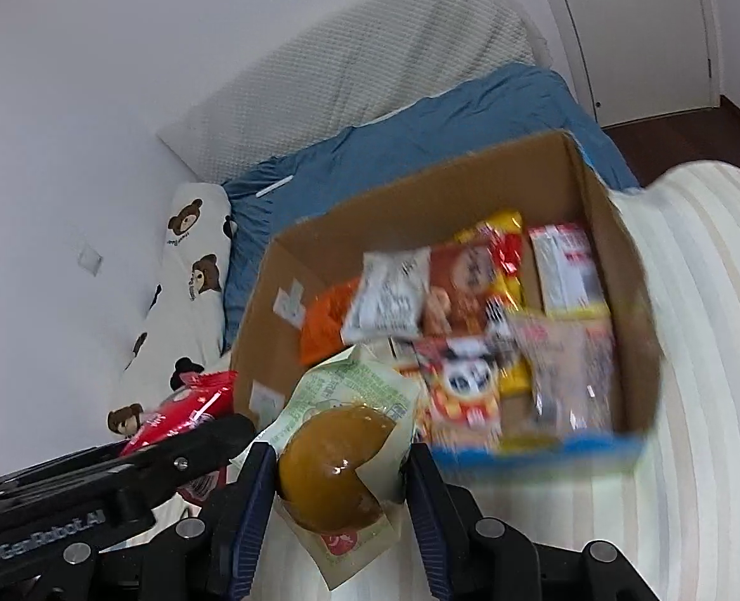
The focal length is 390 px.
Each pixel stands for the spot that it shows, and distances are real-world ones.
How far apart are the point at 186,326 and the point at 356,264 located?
80.9cm

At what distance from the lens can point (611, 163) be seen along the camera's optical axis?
76.1 cm

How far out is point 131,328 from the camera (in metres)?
1.087

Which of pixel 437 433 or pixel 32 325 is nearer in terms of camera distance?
pixel 437 433

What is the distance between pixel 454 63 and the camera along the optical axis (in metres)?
1.198

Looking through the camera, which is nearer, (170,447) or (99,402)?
(170,447)

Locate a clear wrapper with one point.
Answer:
(335, 474)

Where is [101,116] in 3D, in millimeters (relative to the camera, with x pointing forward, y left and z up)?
(1129, 999, 756)

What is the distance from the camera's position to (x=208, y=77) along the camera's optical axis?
122.4cm

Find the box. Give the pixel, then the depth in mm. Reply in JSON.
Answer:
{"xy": [278, 297], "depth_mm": 397}

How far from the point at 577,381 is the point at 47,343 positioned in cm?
117.4

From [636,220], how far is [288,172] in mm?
1303

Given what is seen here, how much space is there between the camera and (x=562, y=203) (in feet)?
1.047

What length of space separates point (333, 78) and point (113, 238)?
0.945 meters

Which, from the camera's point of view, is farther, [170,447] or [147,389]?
[147,389]

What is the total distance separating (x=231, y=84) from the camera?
1.244 metres

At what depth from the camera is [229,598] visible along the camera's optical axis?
5.3cm

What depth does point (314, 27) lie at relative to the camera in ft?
3.629

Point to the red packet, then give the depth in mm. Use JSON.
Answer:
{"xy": [189, 414], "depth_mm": 139}

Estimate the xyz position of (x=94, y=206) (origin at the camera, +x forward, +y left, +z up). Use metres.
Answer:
(1.056, 0.905, 0.351)
